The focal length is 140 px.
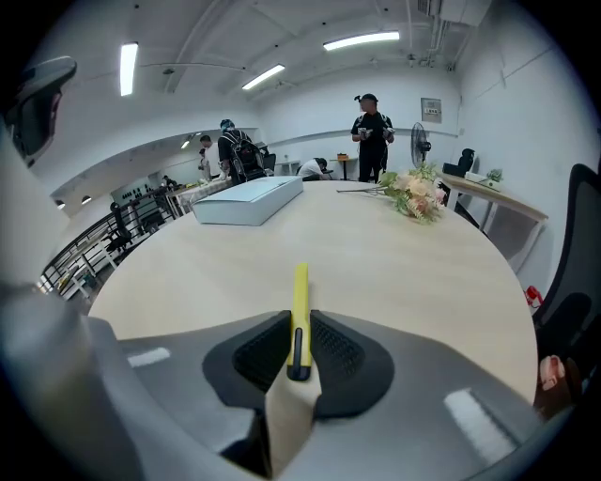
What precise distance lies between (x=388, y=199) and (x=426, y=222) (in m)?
0.154

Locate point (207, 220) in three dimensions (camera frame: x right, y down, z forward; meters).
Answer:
(-0.269, -0.057, 0.365)

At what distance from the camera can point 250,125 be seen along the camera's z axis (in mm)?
4054

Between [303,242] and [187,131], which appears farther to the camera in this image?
[187,131]

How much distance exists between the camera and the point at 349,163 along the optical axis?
3638mm

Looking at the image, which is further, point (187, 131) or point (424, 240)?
point (187, 131)

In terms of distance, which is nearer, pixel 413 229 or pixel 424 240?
pixel 424 240

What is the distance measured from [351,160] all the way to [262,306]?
432.2 centimetres

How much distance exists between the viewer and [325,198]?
43.8cm

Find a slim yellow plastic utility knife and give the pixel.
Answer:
[299,295]

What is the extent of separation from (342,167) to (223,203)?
4.276m

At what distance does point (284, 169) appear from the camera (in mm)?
4869

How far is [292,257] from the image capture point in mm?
205

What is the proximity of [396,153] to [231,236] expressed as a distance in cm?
437.3

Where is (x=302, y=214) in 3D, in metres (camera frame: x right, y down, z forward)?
(0.006, -0.062, 0.344)

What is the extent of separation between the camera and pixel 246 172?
1453 mm

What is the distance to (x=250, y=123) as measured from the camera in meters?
4.017

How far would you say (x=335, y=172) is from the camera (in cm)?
400.2
